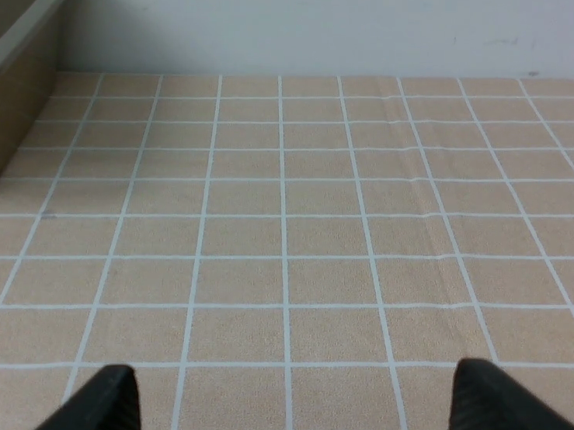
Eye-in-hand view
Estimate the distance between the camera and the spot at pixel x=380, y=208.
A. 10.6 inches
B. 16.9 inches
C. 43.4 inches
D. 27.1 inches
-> B. 16.9 inches
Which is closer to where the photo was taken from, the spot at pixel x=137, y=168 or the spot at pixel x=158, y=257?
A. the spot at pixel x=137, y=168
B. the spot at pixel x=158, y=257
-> B. the spot at pixel x=158, y=257
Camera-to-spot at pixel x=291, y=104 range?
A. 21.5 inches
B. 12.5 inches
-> A. 21.5 inches
